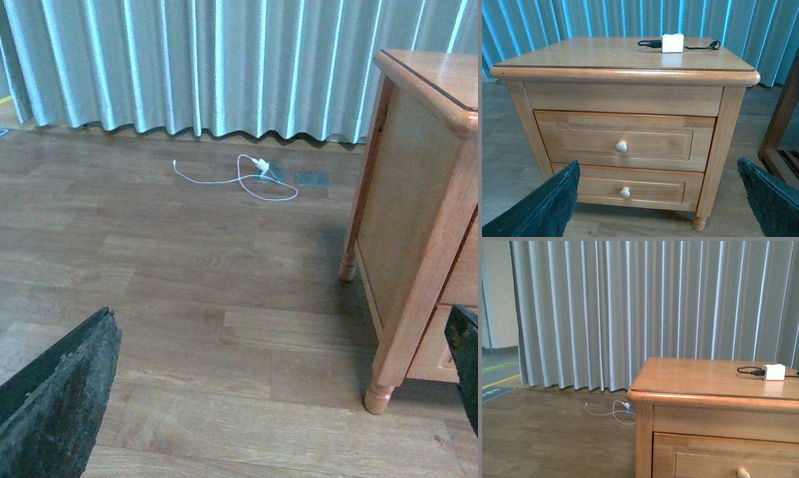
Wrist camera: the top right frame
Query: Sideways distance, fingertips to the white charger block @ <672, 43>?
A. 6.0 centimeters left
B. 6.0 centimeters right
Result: B
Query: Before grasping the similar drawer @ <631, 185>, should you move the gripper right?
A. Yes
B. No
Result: B
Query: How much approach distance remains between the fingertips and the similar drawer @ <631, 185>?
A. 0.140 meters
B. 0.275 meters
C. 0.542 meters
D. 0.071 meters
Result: B
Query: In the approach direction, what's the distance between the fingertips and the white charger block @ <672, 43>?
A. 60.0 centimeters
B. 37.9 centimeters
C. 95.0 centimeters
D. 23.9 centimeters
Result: B
